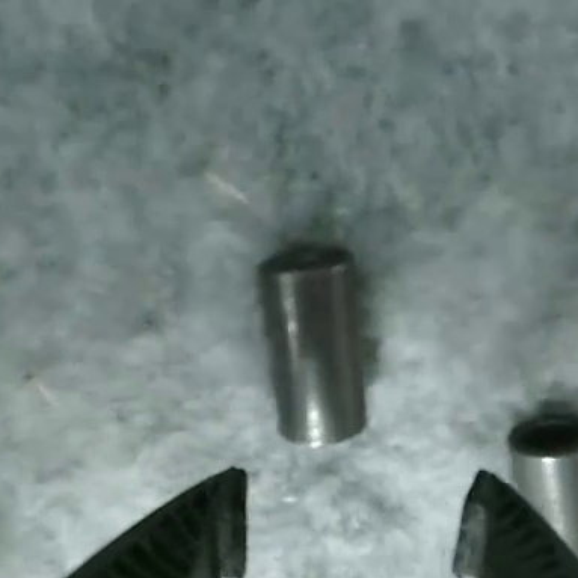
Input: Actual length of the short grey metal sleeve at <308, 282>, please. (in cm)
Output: Probably 3.8 centimetres.
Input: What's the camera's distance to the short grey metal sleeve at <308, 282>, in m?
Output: Roughly 0.117 metres.
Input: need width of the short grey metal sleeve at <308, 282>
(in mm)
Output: Best guess: 17 millimetres.
